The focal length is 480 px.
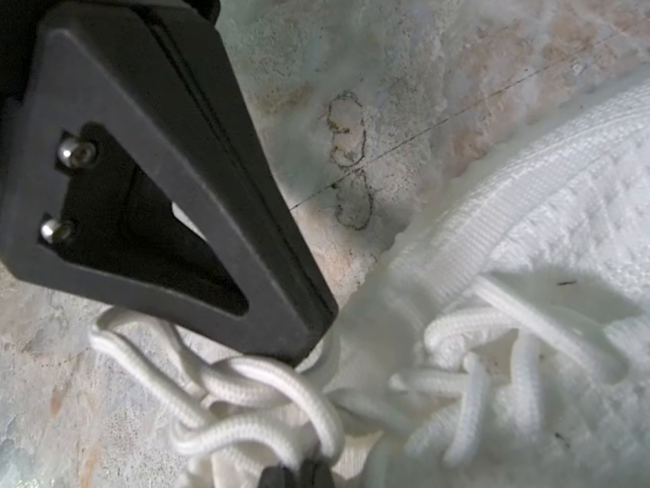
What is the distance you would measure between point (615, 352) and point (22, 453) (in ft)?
0.858

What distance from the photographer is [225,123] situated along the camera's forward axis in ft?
0.357

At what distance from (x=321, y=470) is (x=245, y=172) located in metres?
0.060

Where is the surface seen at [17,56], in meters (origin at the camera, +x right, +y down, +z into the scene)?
(-0.063, -0.036, 0.092)

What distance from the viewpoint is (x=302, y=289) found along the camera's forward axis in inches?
4.27

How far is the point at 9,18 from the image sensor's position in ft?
0.283

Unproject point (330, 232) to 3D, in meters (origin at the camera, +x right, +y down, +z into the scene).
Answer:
(0.002, -0.005, 0.189)

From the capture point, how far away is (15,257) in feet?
0.376

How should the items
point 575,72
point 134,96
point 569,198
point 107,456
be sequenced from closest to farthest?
point 134,96 < point 569,198 < point 575,72 < point 107,456

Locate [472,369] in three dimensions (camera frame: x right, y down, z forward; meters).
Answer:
(0.031, 0.025, 0.108)

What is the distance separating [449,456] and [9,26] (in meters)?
0.119

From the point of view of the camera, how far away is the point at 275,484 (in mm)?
87

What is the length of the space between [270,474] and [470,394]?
0.144 feet

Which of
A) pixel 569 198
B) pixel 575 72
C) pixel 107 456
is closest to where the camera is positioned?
pixel 569 198

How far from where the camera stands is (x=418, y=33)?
0.639 ft

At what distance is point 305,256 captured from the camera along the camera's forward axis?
0.369 feet

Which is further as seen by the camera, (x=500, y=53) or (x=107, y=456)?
(x=107, y=456)

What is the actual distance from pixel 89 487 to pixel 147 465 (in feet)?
0.117

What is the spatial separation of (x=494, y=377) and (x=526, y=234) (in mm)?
37

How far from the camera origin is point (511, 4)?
0.180 metres

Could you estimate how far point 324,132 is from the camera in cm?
20.3

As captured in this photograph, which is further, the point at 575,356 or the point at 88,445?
the point at 88,445
